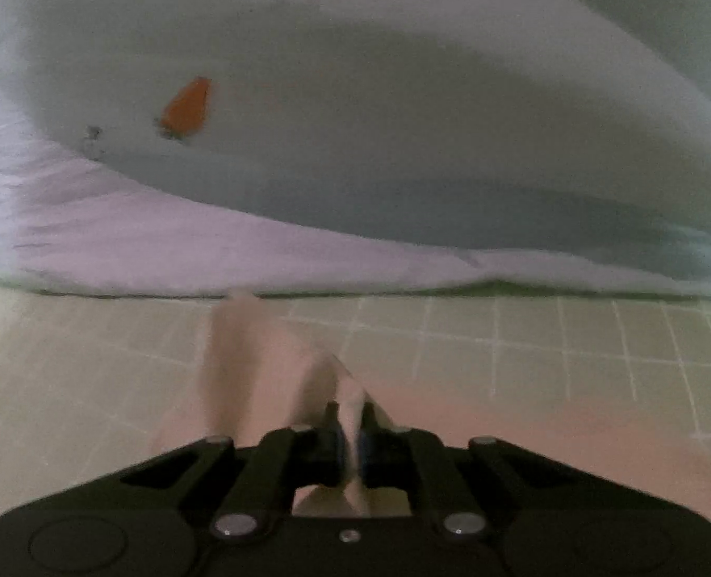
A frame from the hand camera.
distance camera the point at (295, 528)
2.1 in
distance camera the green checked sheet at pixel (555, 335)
7.3 in
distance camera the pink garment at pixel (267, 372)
6.1 in
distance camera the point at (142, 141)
9.3 in
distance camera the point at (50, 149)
10.4 in
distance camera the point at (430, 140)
7.4 in
